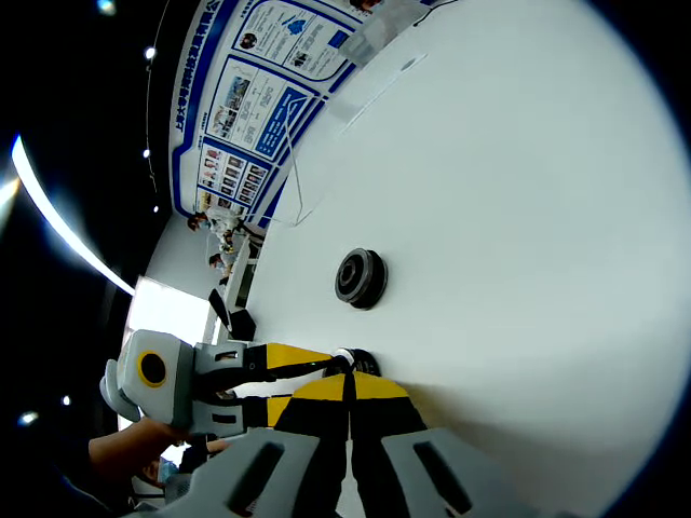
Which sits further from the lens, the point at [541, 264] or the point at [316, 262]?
the point at [316, 262]

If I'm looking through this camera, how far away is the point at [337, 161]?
37.3 cm

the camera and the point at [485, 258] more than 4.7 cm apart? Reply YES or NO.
YES

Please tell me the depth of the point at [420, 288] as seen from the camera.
13.0 cm

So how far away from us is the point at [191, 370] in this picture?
14.1 cm

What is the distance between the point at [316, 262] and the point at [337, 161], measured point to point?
20.6 cm

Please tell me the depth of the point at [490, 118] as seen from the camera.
11.4 cm

